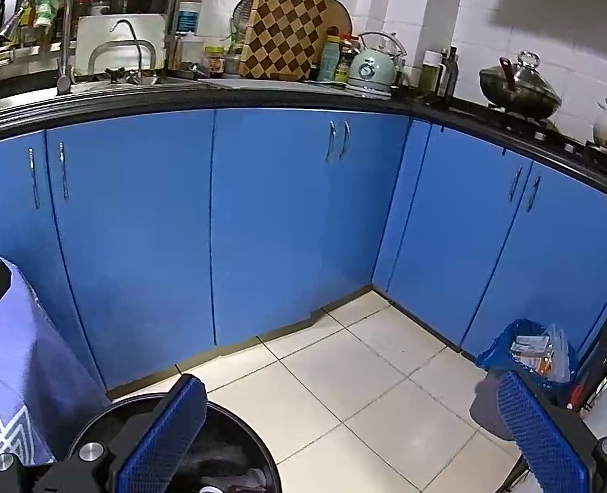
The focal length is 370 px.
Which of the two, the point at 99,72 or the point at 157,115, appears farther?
the point at 99,72

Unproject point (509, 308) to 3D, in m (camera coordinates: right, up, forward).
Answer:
(0.657, -0.193, 1.021)

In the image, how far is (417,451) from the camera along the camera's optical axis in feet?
2.803

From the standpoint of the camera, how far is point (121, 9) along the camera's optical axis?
0.897m

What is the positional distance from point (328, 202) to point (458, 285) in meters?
0.532

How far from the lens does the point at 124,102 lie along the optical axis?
615 mm

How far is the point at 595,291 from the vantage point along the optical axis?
780mm

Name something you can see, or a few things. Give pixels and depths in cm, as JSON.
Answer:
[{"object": "black countertop", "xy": [246, 96], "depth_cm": 77.9}]

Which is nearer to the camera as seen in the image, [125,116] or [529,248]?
[125,116]

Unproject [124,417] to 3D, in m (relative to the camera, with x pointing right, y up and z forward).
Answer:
(-0.203, -0.180, 0.332)

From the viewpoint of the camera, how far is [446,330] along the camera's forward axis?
4.098ft

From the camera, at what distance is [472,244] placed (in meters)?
1.095

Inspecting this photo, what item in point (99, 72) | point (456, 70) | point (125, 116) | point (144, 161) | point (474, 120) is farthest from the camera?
point (456, 70)

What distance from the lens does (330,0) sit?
1.163 metres

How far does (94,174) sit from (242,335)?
0.696m

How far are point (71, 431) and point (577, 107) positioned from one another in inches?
71.13

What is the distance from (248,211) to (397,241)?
0.651 m

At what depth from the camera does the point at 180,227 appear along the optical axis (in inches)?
32.89
